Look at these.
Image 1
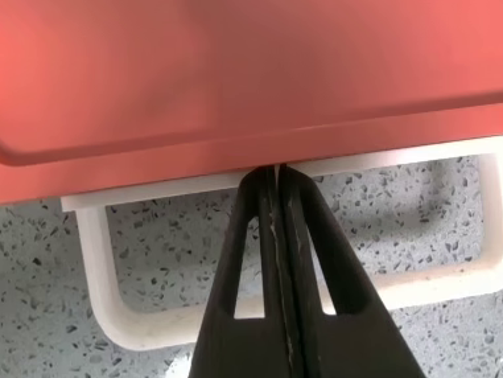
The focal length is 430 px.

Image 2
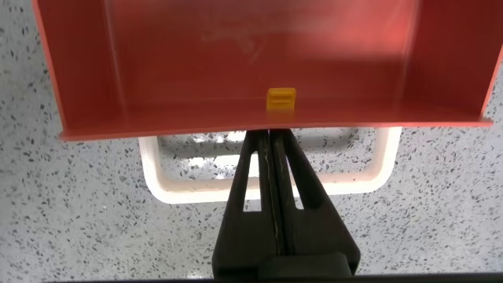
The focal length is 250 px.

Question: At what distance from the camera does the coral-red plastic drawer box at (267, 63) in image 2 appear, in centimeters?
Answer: Around 15.6cm.

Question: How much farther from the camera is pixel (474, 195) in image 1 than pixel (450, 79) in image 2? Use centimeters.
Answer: 6.3cm.

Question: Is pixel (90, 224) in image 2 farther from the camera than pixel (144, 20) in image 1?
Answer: Yes.

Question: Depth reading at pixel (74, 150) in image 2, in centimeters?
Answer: Around 17.3cm.

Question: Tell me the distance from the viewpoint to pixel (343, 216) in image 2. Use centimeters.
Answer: Around 21.6cm.

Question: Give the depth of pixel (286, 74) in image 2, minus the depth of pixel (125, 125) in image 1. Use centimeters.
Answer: 5.4cm.

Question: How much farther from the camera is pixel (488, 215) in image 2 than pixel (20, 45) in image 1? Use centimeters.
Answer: 13.1cm.

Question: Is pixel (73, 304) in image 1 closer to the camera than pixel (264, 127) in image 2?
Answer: No.

